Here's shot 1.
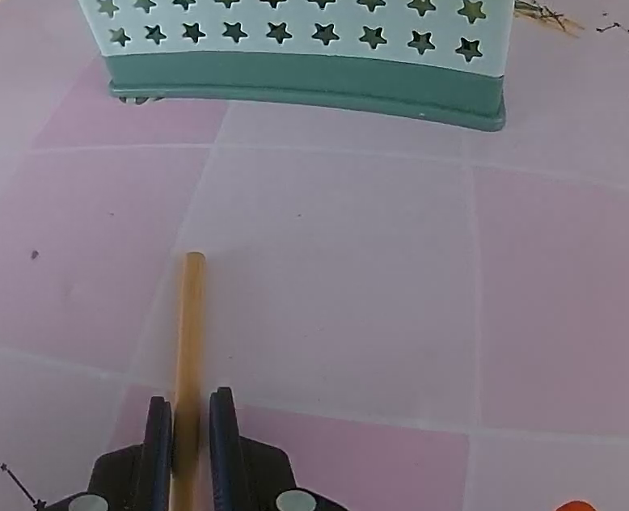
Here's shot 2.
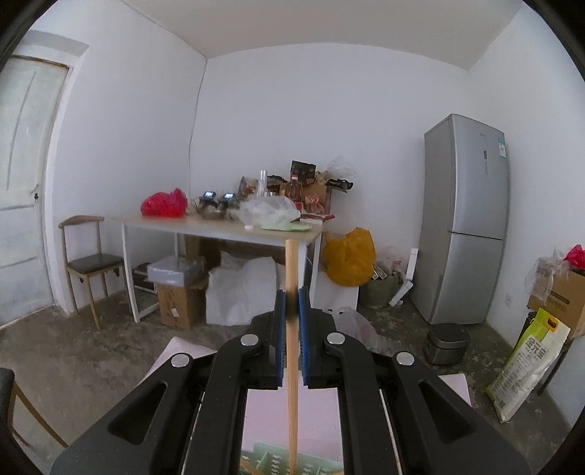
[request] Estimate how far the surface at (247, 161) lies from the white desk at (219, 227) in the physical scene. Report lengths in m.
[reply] 1.375 metres.
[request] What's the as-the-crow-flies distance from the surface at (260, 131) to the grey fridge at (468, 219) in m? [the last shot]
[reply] 2.020 metres.
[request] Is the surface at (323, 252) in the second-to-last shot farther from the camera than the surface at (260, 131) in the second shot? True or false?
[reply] False.
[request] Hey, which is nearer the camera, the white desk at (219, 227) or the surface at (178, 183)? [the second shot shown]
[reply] The white desk at (219, 227).
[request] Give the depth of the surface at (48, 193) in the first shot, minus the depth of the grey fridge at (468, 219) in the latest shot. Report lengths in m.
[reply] -1.045 metres.
